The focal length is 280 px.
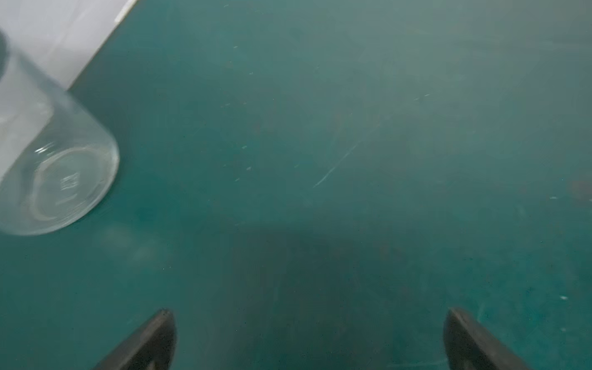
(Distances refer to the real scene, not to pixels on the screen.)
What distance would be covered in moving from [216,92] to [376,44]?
14.5cm

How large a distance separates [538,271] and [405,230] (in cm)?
6.9

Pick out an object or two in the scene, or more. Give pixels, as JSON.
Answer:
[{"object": "green-lidded glass jar", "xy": [0, 122]}]

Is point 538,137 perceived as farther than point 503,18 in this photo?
No

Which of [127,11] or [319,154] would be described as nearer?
[319,154]

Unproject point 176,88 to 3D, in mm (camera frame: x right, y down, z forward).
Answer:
(-106, -80, 249)

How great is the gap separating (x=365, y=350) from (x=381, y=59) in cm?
20.1

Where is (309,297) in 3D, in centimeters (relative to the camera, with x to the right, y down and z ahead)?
(0.7, 5.8, 15.8)

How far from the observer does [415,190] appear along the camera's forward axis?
0.175 m

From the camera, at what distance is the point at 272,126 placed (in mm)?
214

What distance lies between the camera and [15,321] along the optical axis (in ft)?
0.578

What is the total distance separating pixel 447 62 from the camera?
0.715ft

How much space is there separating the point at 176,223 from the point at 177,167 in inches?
1.64

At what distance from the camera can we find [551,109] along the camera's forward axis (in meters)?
0.187

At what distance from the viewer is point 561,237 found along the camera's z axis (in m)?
0.151

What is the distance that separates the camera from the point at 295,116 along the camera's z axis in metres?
0.215

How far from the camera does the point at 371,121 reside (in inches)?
7.99
